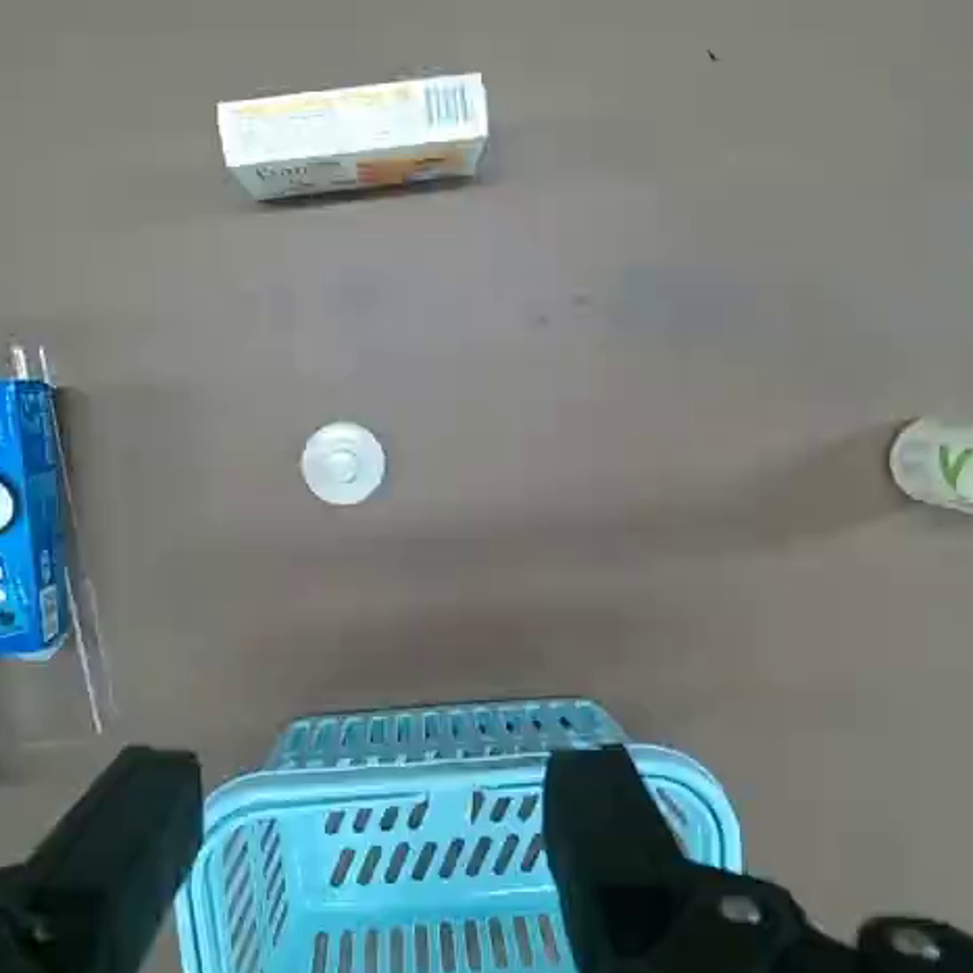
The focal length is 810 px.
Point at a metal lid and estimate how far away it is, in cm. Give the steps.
Position in the image: (342, 465)
Edges: (301, 463), (386, 463)
Apparent span = 386 - 301 = 85 px
Actual span ~ 6.2 cm
Distance = focal length * actual span / apparent span = 810 * 6.2 / 85 = 59.1 cm
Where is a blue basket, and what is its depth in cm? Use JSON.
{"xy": [455, 855], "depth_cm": 63.8}
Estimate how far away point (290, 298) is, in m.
0.574
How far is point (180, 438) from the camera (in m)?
0.586
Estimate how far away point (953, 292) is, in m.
0.587
